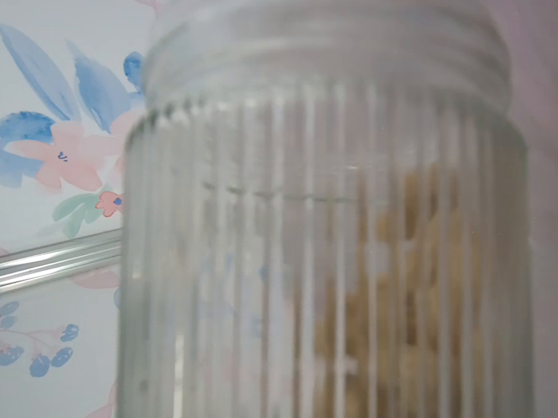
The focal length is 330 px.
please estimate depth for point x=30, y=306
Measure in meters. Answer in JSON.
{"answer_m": 0.481}
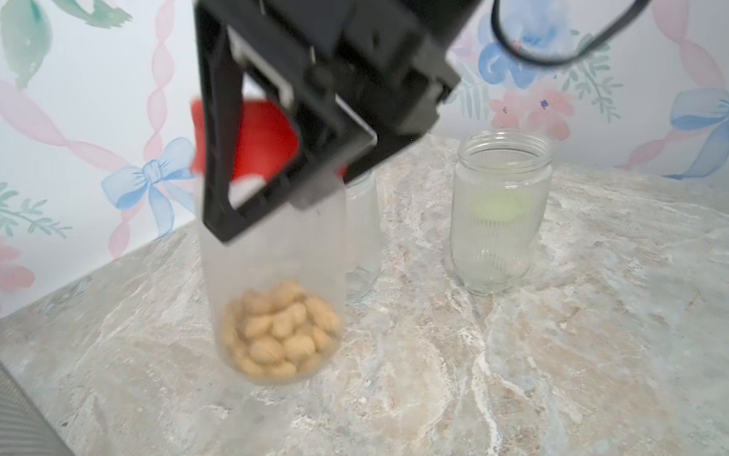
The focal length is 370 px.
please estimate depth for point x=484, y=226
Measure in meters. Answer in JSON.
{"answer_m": 0.338}
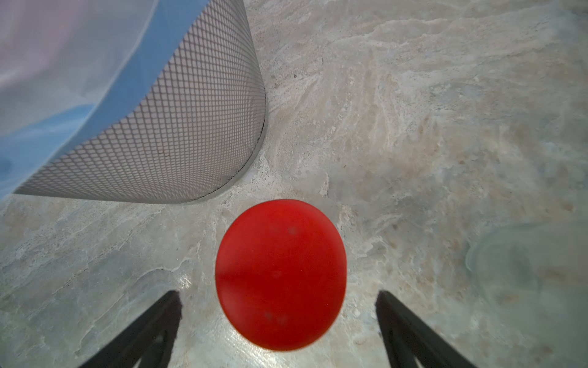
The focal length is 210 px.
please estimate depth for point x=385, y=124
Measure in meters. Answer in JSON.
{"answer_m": 0.236}
